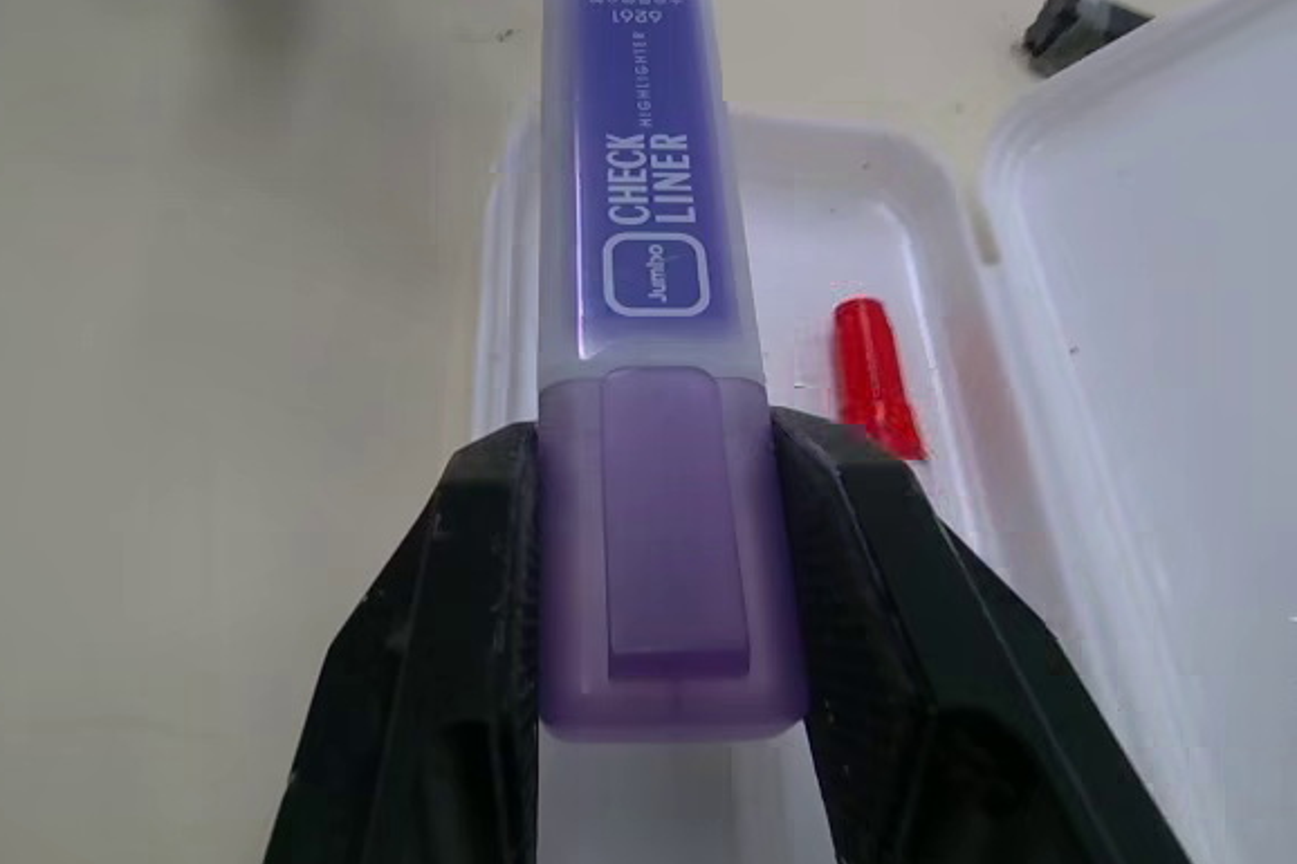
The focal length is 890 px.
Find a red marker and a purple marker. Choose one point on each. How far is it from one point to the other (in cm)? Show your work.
Red marker: pixel (876, 407), depth ≈ 15.2 cm
Purple marker: pixel (672, 627), depth ≈ 7.9 cm
Gap in the image plane ≈ 4.7 cm
Depth gap = 15.2 - 7.9 = 7.3 cm
Straight-line distance = sqrt(gap in the image plane^2 + depth gap^2) = sqrt(4.7^2 + 7.3^2) = 8.7 cm
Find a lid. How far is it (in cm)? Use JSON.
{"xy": [1141, 182], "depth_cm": 14.9}
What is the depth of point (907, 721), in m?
0.060
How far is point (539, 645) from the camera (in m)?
0.080
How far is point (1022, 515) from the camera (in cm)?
14.7
